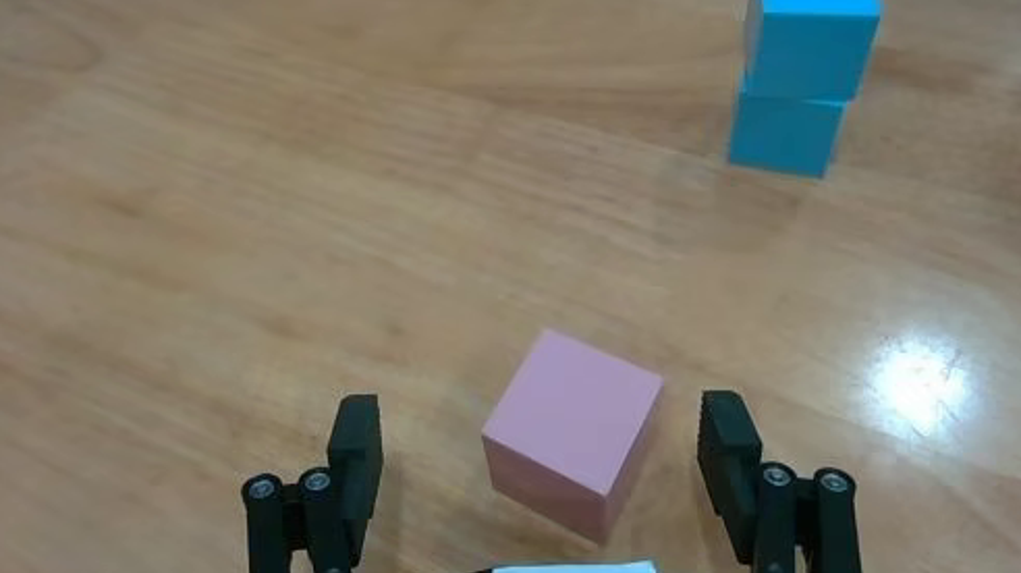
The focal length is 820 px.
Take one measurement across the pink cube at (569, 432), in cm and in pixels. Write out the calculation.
Real span ≈ 4.0 cm
Endpoints: (533, 509), (607, 353)
Span in pixels = √((607 - 533)² + (509 - 353)²) = 173 px
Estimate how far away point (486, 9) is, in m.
0.330
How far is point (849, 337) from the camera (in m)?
0.215
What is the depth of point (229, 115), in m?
0.301
